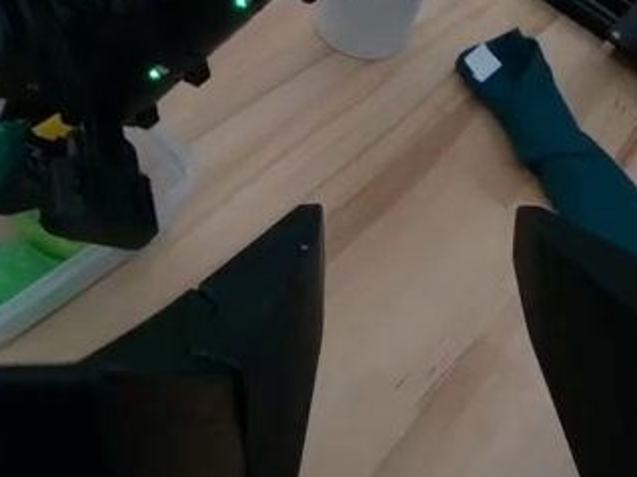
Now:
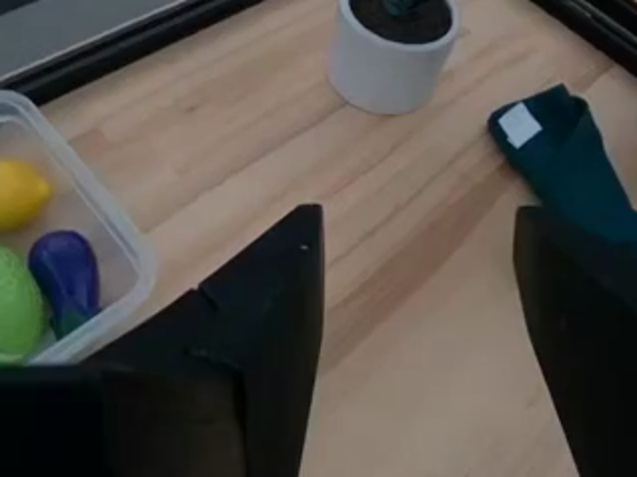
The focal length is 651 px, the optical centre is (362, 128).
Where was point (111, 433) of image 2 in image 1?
on the gripper
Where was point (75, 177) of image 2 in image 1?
hidden
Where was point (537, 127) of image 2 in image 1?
[498, 64]
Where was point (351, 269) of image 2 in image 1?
[348, 180]
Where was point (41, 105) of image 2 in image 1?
hidden
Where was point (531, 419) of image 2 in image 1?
[501, 289]
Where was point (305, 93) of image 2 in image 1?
[298, 42]
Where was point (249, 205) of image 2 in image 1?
[259, 132]
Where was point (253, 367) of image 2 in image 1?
on the gripper
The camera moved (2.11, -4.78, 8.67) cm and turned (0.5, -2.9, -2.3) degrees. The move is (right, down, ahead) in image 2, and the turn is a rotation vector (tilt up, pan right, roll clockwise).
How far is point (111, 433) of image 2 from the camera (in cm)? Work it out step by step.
In image 1: it moves with the camera, so can't triangulate
Estimated depth ≈ 3.6 cm
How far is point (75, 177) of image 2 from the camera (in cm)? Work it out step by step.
In image 1: hidden, so can't triangulate
Estimated depth ≈ 36.5 cm
